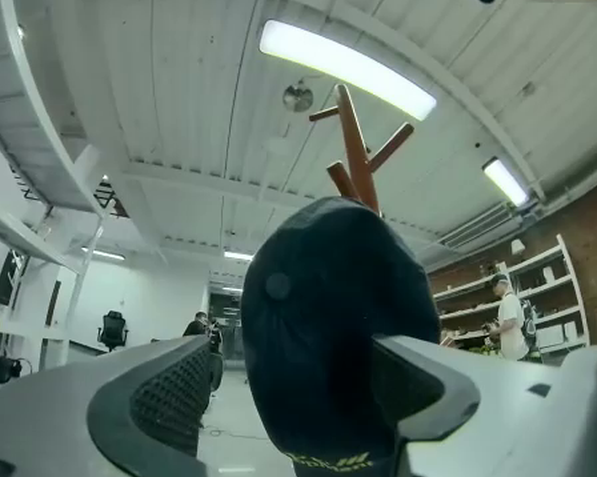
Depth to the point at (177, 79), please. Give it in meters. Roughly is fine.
Depth: 1.20 m.
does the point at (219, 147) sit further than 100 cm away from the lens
Yep.
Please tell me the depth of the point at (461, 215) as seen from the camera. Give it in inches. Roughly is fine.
105 in from the camera.
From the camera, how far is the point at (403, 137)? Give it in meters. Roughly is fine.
Depth: 0.25 m.
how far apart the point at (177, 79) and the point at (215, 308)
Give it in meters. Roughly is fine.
~4.51 m
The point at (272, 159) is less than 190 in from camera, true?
Yep.
